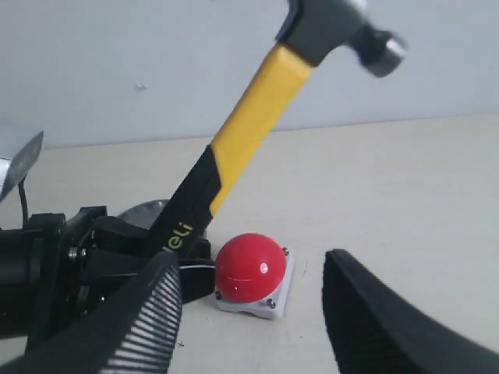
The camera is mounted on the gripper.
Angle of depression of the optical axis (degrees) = 44
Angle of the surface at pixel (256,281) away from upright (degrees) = 49
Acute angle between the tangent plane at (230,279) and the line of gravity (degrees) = 49
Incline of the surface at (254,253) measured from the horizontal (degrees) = 21
